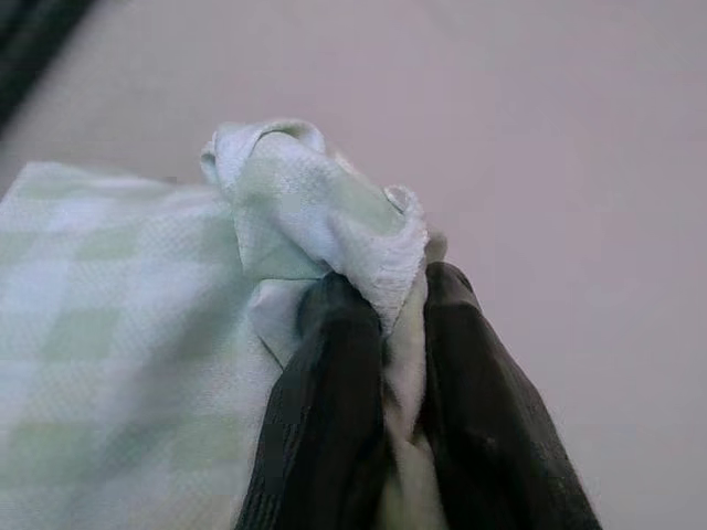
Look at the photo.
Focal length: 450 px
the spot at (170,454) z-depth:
3.0 in
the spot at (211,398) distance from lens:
3.3 in
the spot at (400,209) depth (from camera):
3.2 in
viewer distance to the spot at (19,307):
3.6 in
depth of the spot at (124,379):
3.3 in
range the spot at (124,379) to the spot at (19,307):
1.1 in
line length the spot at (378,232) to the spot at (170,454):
2.0 in
